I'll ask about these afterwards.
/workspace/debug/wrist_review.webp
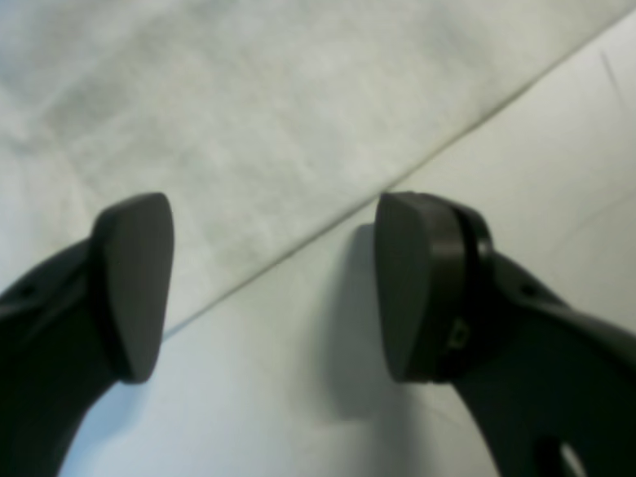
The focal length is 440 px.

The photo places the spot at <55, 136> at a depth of 5.4 inches.
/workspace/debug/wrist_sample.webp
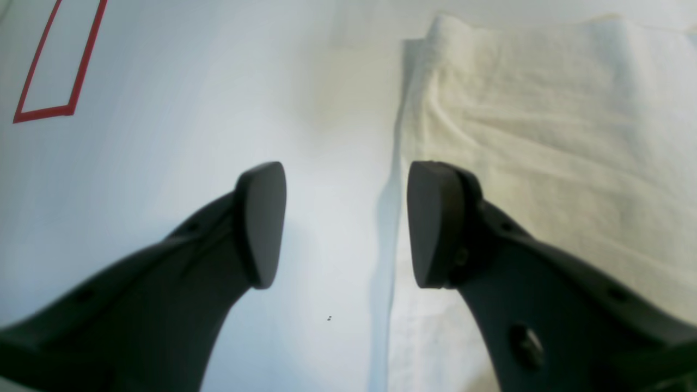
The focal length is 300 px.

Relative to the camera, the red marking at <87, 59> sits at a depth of 11.4 inches.
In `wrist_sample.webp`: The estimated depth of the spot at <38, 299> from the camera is 9.3 inches.
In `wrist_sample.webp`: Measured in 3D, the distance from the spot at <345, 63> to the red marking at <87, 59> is 10.7 inches.
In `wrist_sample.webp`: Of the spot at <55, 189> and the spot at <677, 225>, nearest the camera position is the spot at <677, 225>.
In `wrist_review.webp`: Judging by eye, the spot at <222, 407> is 5.0 inches from the camera.
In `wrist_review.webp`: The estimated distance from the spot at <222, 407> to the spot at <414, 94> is 4.1 inches.
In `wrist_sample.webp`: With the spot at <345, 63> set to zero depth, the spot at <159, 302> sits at -6.2 inches.
